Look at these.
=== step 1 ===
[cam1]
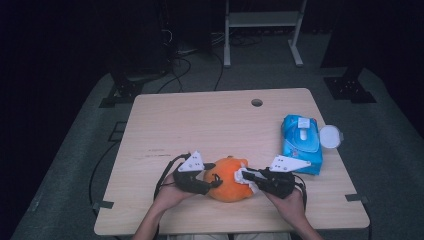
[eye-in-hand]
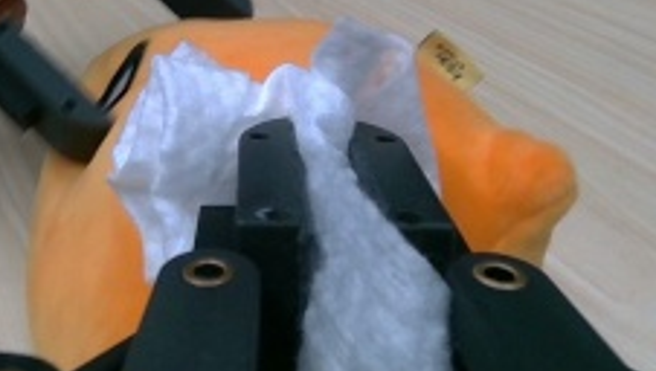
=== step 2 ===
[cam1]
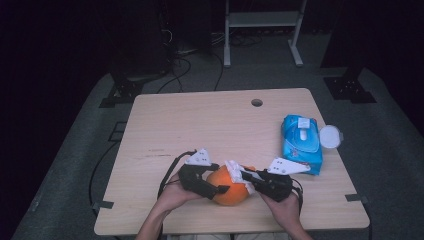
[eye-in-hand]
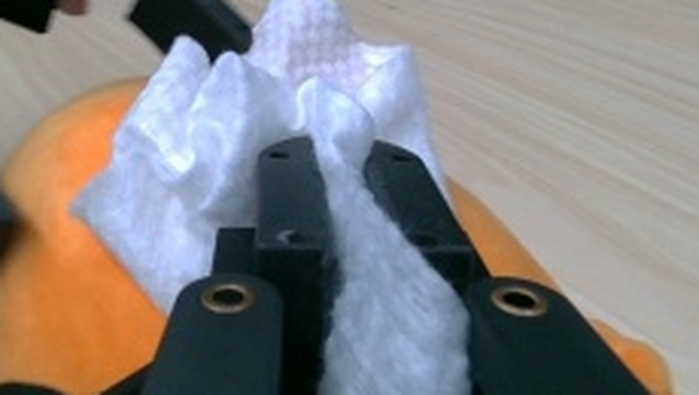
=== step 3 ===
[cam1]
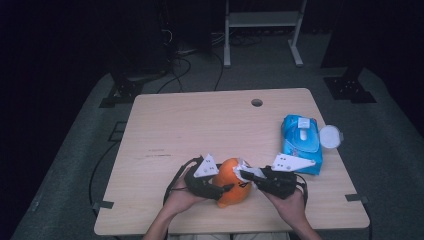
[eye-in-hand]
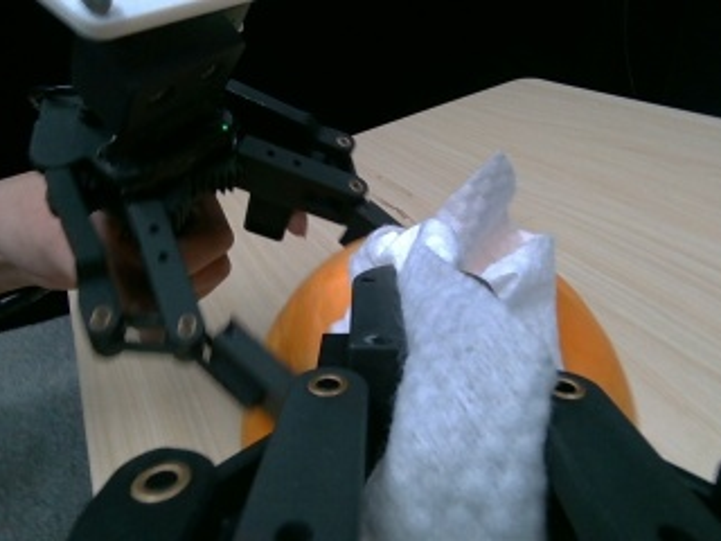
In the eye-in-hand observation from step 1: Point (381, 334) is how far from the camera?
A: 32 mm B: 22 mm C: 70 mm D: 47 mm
C: 70 mm
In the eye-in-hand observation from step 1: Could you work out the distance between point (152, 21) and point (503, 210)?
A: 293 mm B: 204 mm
A: 293 mm
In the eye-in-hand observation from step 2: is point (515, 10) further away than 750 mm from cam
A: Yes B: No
B: No
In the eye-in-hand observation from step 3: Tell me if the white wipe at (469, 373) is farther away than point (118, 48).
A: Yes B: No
B: No
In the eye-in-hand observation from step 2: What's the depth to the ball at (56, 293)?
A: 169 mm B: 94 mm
B: 94 mm
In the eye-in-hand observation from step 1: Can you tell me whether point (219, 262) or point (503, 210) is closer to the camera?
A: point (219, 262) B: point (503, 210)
A: point (219, 262)
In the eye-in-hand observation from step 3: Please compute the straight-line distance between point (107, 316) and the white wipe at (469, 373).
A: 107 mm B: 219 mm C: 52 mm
A: 107 mm
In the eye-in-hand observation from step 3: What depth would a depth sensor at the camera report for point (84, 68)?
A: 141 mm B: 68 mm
A: 141 mm
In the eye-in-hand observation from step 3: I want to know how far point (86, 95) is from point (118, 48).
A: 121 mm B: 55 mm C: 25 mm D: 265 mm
C: 25 mm
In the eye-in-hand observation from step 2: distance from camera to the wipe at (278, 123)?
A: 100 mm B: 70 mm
A: 100 mm
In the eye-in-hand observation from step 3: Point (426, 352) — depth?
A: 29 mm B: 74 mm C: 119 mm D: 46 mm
B: 74 mm
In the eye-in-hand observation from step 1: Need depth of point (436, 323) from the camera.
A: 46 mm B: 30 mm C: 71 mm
C: 71 mm
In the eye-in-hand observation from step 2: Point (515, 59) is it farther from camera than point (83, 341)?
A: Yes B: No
A: Yes
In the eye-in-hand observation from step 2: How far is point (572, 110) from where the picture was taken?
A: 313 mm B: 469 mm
A: 313 mm
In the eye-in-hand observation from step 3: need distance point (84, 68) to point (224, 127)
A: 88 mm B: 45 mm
B: 45 mm
